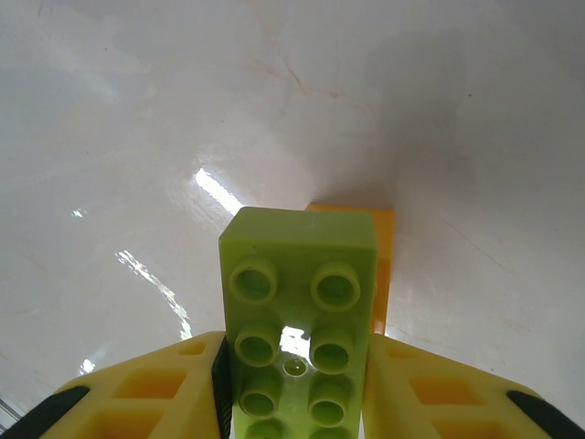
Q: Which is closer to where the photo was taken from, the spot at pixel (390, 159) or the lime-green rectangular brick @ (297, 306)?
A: the lime-green rectangular brick @ (297, 306)
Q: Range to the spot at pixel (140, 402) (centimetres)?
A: approximately 5.9 cm
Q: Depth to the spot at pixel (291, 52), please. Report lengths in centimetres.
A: approximately 11.8 cm
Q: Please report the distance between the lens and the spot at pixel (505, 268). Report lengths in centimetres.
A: approximately 12.4 cm
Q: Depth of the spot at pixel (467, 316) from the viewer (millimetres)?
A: approximately 134 mm
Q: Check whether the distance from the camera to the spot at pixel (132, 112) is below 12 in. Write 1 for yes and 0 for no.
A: 1
